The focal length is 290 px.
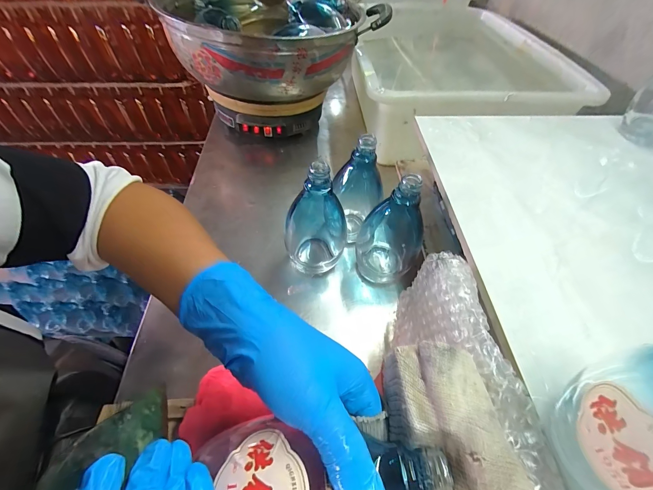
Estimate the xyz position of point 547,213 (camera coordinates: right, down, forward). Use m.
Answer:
(0.212, -0.030, 0.281)

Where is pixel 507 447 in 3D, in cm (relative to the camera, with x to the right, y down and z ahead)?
(9.0, 10.1, 14.6)

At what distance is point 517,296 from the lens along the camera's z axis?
22.7 cm

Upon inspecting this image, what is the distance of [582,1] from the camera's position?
0.62 m

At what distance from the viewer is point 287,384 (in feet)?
0.49

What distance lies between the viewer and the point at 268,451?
15.2 centimetres

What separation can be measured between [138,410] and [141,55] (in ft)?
3.96

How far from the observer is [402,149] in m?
0.53

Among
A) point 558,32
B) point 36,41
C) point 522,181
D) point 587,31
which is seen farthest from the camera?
point 36,41

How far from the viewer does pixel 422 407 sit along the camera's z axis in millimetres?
164

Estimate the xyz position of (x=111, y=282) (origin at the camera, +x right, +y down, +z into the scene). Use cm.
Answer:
(-68.5, 12.1, 93.7)

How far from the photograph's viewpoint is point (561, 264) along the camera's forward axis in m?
0.24

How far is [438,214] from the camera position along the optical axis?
376 mm

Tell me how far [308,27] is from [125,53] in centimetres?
88.9

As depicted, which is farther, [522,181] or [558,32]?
[558,32]

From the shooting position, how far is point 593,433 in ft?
0.44

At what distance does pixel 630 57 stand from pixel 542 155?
40.9 centimetres

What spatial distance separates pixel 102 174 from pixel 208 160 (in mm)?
278

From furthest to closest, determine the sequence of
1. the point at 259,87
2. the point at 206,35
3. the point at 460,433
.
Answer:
1. the point at 259,87
2. the point at 206,35
3. the point at 460,433

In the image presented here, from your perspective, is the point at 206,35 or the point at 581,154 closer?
the point at 581,154

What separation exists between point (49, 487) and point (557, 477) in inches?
9.41

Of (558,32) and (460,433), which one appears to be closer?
(460,433)

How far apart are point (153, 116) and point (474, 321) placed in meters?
1.31
